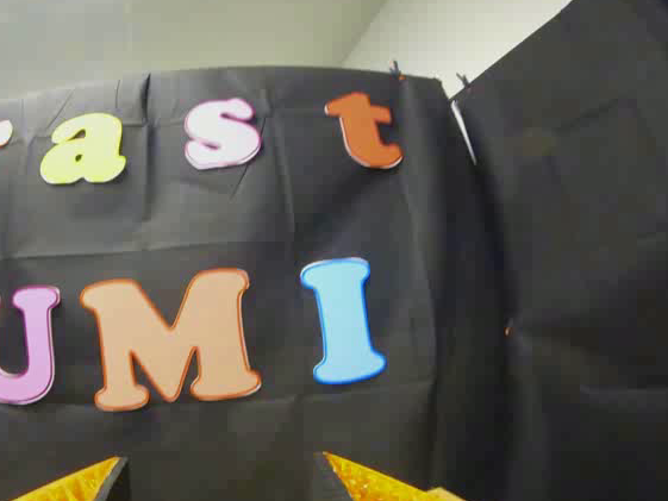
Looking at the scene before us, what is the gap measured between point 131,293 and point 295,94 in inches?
30.26

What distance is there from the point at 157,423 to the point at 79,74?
2.29m

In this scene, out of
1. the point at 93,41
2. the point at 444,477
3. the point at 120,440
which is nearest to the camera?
the point at 120,440

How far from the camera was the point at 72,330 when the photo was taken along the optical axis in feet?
2.21

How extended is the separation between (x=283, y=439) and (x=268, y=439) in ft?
0.11

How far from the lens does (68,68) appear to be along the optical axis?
1.73 metres

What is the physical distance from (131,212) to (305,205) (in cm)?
40.3

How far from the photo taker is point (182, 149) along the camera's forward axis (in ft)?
2.96

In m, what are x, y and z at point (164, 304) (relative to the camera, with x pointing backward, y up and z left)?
(-0.759, -0.122, 0.349)

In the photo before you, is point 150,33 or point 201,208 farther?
point 150,33

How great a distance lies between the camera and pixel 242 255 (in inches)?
33.27

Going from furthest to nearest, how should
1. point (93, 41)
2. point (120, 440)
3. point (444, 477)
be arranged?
point (93, 41), point (444, 477), point (120, 440)

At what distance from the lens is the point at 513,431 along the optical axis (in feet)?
2.95

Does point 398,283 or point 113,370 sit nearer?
point 113,370

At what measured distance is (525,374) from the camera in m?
0.92

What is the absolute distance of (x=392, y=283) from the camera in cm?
91.8

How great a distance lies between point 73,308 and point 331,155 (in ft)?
2.47

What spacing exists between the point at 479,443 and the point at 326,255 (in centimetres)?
67.3

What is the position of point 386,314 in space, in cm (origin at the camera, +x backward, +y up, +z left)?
(-88.6, -15.8, -12.3)

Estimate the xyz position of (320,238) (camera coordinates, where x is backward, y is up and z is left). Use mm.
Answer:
(-912, 32, 28)

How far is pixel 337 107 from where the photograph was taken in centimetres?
107.7

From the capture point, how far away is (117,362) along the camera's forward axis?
2.246 feet

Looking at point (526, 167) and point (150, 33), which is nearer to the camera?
point (526, 167)
